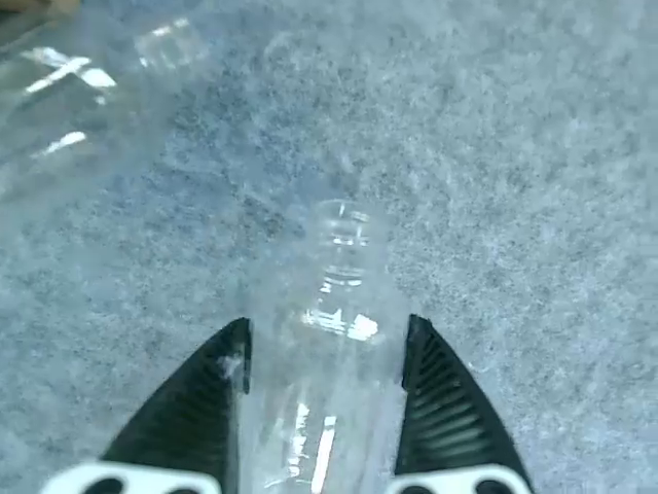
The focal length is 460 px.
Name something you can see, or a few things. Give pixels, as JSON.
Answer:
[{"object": "clear bottle", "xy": [338, 272]}]

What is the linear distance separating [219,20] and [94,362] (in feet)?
0.383

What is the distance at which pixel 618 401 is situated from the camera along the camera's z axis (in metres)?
0.183

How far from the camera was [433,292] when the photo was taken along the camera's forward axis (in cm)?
16.3

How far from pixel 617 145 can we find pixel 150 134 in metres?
0.152

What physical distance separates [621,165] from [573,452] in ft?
0.374

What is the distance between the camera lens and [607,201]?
0.162 metres

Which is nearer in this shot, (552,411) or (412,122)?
(412,122)

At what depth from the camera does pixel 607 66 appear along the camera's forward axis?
15.0cm

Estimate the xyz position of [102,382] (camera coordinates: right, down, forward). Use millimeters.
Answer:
(-81, 46, 158)

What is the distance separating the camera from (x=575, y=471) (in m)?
0.190

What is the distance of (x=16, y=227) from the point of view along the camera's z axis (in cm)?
14.2

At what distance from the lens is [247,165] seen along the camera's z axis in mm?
145

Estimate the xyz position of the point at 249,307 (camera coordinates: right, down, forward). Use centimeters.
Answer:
(-3.1, 2.0, 15.7)

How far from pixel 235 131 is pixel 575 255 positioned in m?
0.124

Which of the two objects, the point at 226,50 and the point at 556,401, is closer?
the point at 226,50

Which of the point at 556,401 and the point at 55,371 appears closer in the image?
the point at 55,371

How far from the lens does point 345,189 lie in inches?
5.91
